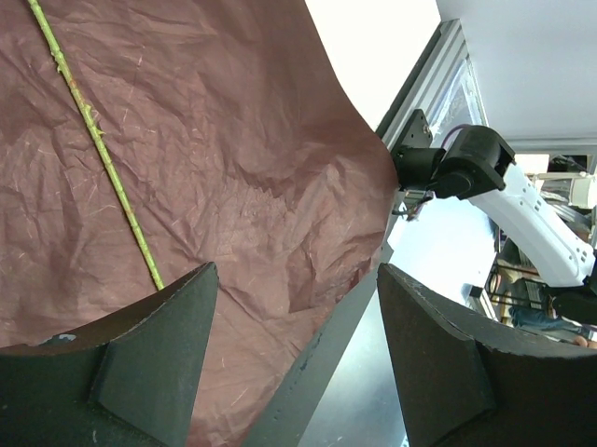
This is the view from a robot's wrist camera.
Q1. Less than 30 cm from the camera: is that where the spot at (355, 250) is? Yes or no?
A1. No

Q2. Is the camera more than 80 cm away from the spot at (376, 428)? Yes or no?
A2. No

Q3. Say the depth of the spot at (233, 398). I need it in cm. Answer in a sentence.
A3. Looking through the camera, the spot at (233, 398) is about 37.1 cm away.

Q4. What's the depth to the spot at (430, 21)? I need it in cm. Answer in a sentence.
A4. The spot at (430, 21) appears at a camera distance of 57.6 cm.

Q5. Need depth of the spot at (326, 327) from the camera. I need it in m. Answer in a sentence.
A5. Relative to the camera, the spot at (326, 327) sits at a depth of 0.465 m.

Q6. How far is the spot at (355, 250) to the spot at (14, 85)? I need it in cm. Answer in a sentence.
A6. In the real scene, the spot at (355, 250) and the spot at (14, 85) are separated by 36.0 cm, point to point.

